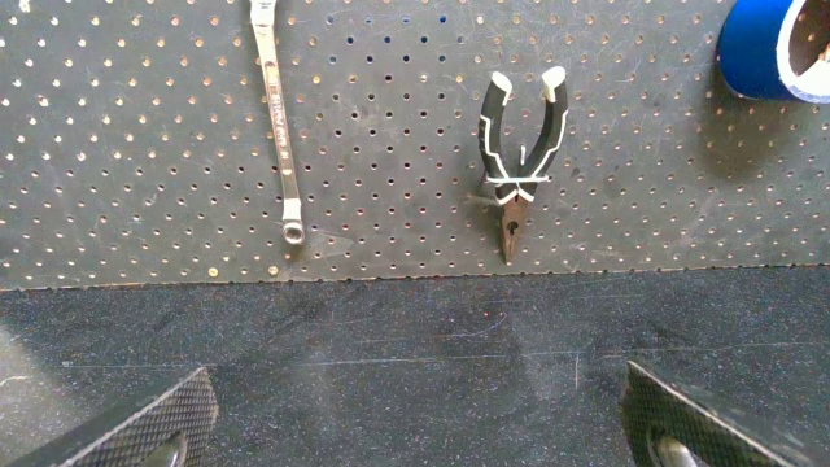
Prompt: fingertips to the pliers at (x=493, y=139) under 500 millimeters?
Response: Yes

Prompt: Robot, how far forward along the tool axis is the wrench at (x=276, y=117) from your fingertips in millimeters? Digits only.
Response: 226

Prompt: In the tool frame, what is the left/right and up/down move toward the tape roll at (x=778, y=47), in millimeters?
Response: right: 217, up: 63

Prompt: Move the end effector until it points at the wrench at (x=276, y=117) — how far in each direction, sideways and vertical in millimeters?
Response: left: 106, up: 16

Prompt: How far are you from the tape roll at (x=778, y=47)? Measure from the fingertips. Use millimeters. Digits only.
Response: 322

